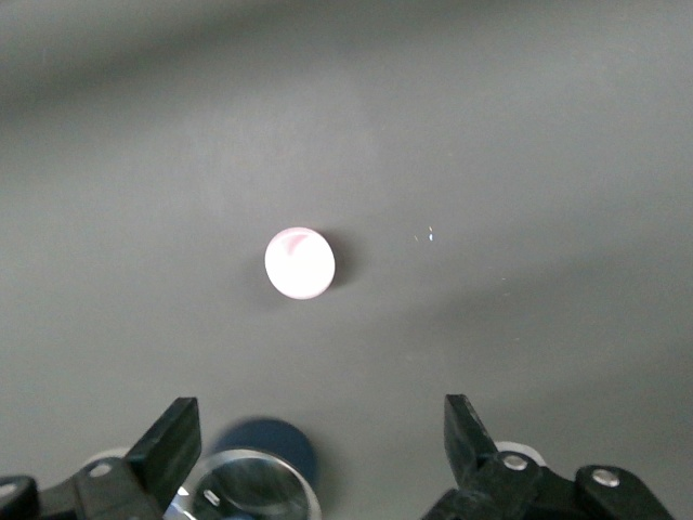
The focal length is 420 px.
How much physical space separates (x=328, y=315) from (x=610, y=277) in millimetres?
374

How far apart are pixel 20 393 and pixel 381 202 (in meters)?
0.574

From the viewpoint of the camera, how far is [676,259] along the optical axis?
0.541 metres

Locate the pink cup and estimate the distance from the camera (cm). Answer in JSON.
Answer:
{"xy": [301, 263], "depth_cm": 50.3}

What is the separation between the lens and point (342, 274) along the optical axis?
55.2 cm

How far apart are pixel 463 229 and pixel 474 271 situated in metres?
0.058

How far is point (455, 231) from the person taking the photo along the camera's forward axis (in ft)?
1.767

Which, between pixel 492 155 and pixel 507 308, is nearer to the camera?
pixel 492 155

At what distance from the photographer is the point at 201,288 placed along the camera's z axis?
558mm

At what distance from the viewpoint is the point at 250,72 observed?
0.506m

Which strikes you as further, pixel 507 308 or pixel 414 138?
pixel 507 308

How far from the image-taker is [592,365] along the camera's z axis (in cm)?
57.0

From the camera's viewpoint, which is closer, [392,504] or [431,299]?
[431,299]

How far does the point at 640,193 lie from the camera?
526 mm

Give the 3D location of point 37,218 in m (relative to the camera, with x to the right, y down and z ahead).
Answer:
(-0.408, -0.061, 0.543)

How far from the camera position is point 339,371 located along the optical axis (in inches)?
22.70

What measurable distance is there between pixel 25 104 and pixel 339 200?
40.7 centimetres

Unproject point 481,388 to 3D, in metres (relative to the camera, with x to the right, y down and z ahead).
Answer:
(0.182, 0.171, 0.578)
